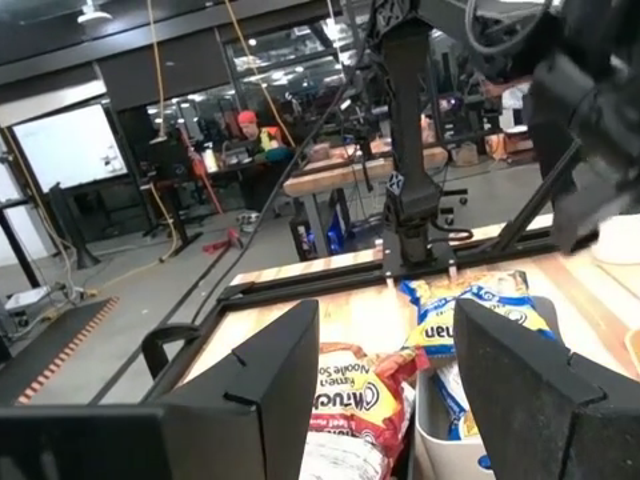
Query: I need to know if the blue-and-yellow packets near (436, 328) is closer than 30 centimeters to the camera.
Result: No.
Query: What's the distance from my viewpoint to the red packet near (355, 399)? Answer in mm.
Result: I'd estimate 326 millimeters.
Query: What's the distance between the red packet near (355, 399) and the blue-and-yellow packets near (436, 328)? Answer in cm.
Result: I'd say 10.2 centimeters.
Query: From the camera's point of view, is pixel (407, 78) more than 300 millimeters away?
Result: Yes.
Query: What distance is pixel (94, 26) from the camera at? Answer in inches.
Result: That's 174.9 inches.
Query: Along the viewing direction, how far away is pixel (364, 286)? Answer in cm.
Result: I'd say 78.0 centimeters.
